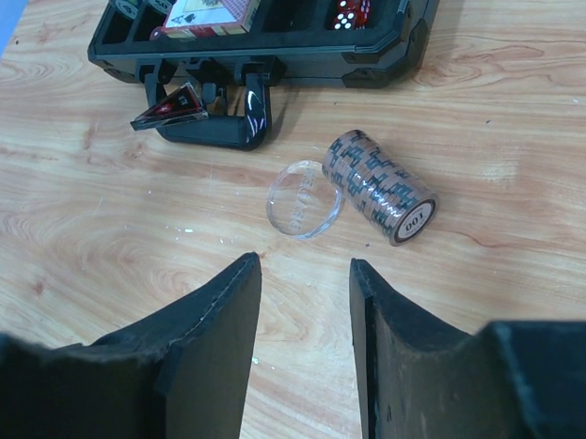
**For the log: distance between the surface at x=426, y=282 and the surface at x=66, y=301?**
33.9 cm

**How far away does the surface at x=465, y=285 sit from the point where this was shot?**
22.6 cm

**I want to know how far the surface at x=213, y=114 is from the surface at x=435, y=355.**
34.9 cm

**How far from the camera would you say the surface at x=426, y=282 is?**
23.7 cm

